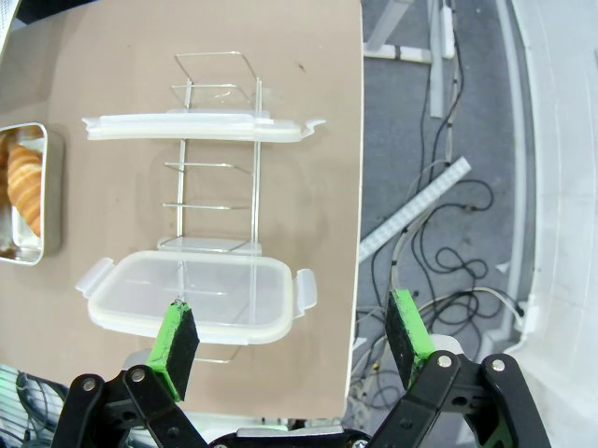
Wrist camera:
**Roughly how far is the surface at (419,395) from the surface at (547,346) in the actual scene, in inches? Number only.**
57.6

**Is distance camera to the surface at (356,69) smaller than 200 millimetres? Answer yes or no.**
no

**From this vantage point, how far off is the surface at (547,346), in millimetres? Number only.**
1070

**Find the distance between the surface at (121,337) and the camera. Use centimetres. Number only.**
40.6

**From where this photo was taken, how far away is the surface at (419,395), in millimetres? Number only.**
78

